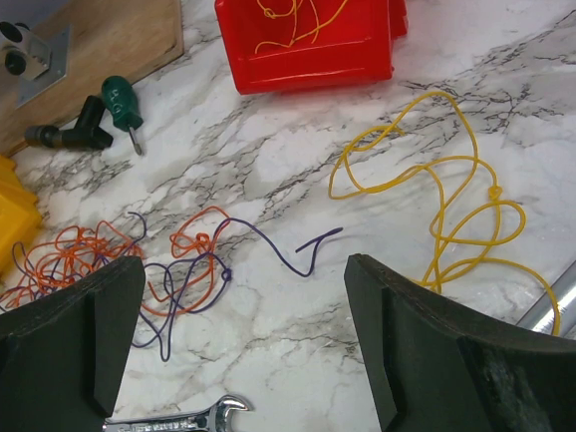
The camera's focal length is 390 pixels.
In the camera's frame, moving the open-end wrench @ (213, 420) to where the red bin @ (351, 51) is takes 90 mm right, 242 mm up and 2 mm back.
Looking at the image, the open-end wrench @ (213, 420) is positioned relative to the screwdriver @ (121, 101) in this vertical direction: down.
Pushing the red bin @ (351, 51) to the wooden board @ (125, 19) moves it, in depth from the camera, farther
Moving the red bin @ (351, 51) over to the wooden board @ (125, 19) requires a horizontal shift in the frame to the left.
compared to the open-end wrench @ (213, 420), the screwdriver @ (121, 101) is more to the left in this shot.
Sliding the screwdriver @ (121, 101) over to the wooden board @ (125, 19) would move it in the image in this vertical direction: up.
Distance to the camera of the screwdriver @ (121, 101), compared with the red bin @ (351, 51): farther.
